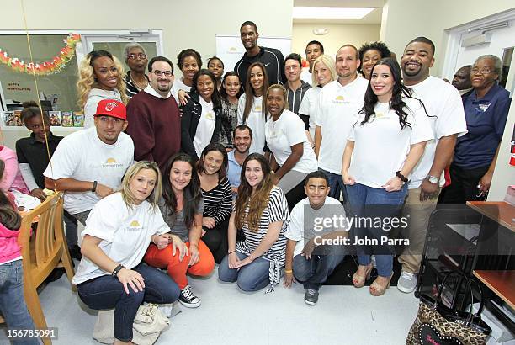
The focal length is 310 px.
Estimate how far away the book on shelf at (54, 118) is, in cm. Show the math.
Edges: (54, 110), (54, 126)
Physical size ≈ 23.0 cm
Size in pixels = 126 - 110 = 16 px
Distance from the camera = focal length · physical size / size in pixels = 310 · 23.0 / 16 = 445.6 cm
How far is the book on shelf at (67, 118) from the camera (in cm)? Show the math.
Edges: (67, 111), (67, 126)
Physical size ≈ 22.8 cm
Size in pixels = 126 - 111 = 15 px
Distance from the camera = focal length · physical size / size in pixels = 310 · 22.8 / 15 = 471.2 cm
